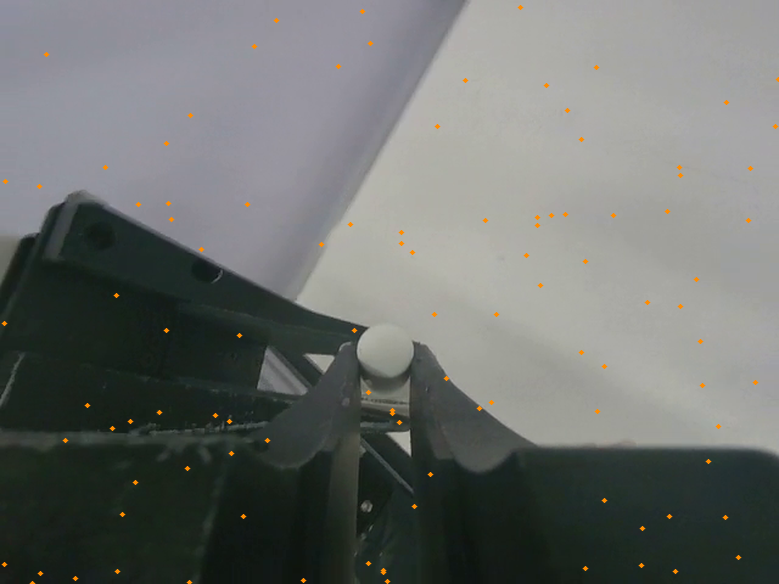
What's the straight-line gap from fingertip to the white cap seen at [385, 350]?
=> Roughly 18 millimeters
